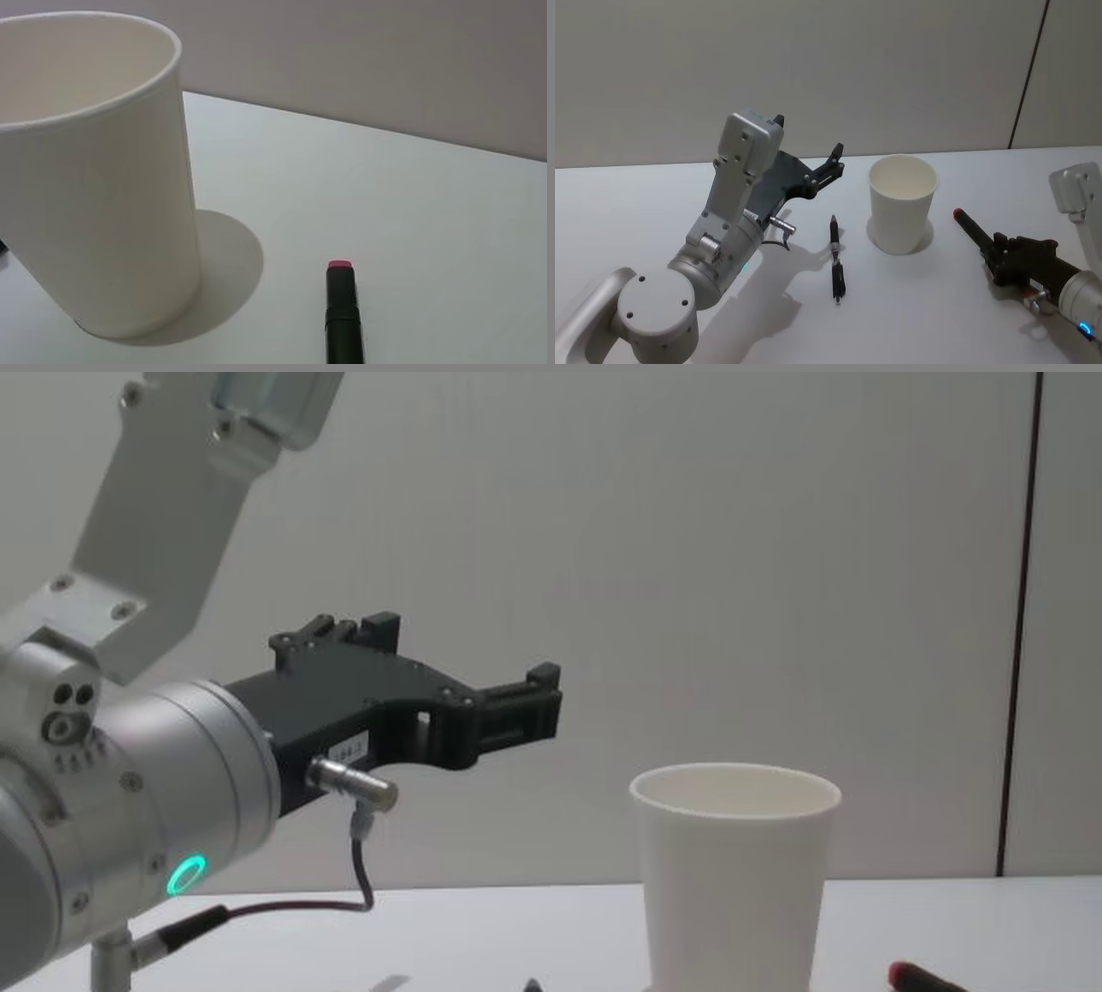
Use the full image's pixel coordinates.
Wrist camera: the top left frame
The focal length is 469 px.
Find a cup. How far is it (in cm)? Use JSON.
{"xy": [78, 170], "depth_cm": 14.0}
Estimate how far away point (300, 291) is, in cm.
24.5
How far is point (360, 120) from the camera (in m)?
0.35
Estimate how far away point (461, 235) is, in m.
0.27
